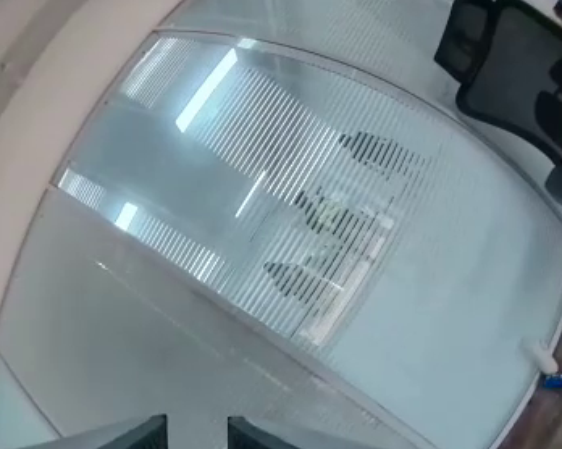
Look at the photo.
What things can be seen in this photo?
A large shiny panel with striped reflections, part of a dark chair-like object, a small white object near the right edge, and two dark gripper tips at the bottom.
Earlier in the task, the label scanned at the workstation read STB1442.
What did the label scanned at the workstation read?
STB1442
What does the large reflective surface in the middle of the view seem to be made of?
It seems to be made of glass or a similarly glossy, see-through material.
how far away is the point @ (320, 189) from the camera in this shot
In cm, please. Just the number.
84
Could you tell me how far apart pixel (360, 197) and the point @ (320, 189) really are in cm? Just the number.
13
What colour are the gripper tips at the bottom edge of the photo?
The gripper tips are black.
